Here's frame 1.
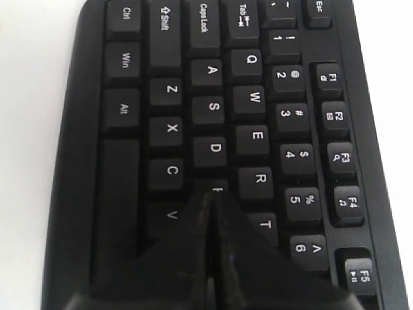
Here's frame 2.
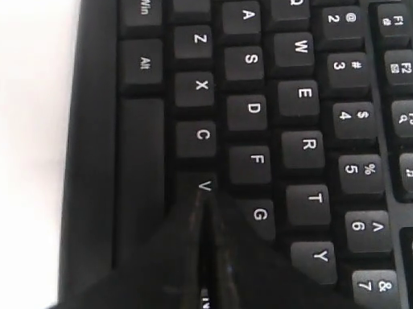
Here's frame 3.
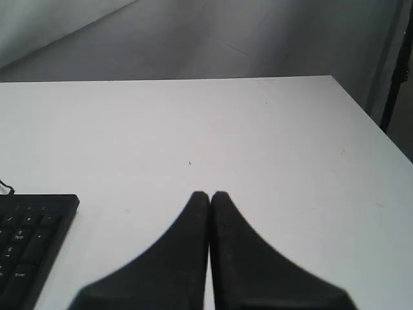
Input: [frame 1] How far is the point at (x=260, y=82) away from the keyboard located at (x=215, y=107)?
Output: 2.6 cm
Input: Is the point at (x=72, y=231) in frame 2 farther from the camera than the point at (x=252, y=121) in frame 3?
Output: No
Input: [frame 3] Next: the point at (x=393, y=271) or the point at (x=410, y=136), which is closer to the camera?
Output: The point at (x=393, y=271)
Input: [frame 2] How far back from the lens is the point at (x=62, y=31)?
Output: 17.1 cm
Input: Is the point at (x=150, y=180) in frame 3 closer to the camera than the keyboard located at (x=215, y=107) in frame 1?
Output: No
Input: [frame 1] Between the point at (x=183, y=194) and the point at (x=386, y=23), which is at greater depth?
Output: The point at (x=386, y=23)
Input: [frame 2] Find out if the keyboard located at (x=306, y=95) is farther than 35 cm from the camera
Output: No
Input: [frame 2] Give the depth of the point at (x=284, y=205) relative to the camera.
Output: 14.1 cm
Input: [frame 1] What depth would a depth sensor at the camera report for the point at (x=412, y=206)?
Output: 15.8 cm
